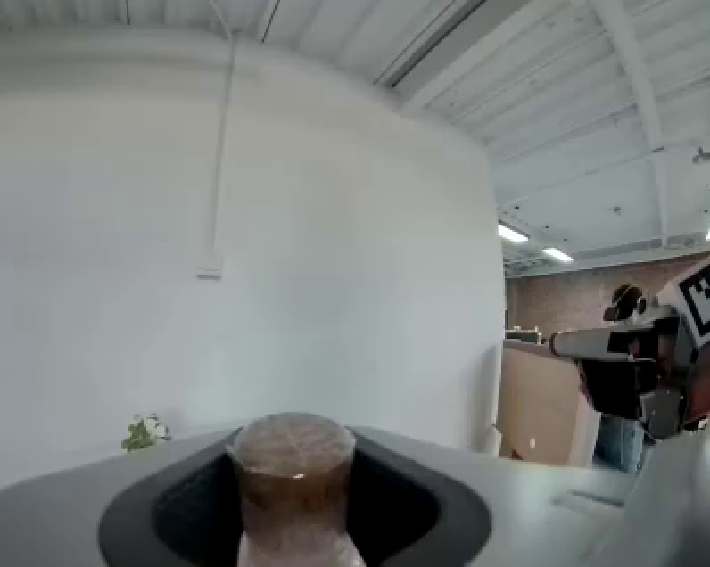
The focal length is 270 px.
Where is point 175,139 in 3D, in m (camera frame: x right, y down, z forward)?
(-0.669, -0.580, 0.837)

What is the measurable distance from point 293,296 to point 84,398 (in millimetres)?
848

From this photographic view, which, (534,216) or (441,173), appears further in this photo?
(534,216)

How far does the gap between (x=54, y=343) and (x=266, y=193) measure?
96.3cm

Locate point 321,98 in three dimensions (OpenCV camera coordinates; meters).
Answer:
(-0.138, -0.973, 1.270)

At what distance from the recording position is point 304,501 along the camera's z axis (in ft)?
0.239

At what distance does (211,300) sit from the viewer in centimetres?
85.5

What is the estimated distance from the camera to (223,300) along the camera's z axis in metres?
0.880

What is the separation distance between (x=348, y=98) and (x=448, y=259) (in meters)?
1.086

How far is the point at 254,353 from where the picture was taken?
91.7 centimetres

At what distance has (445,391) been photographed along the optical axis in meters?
1.481

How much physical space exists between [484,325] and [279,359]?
1.413 meters

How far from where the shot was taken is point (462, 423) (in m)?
1.562

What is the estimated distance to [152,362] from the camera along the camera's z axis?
71.0 centimetres

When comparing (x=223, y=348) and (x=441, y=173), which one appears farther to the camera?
(x=441, y=173)

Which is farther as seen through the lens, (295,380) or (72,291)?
(295,380)

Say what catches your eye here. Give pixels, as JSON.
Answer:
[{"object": "bottle", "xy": [297, 562]}]

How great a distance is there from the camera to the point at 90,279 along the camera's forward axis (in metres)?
0.623
